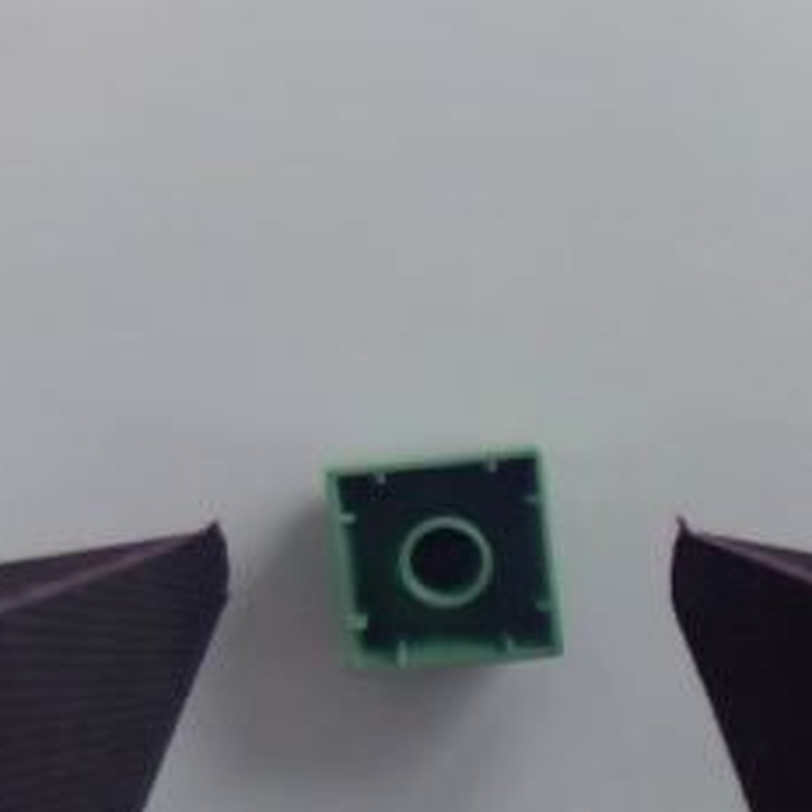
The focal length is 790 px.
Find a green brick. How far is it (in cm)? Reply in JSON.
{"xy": [435, 519], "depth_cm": 11.4}
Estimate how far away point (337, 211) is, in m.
0.14
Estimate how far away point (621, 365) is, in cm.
13.6
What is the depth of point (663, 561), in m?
0.13
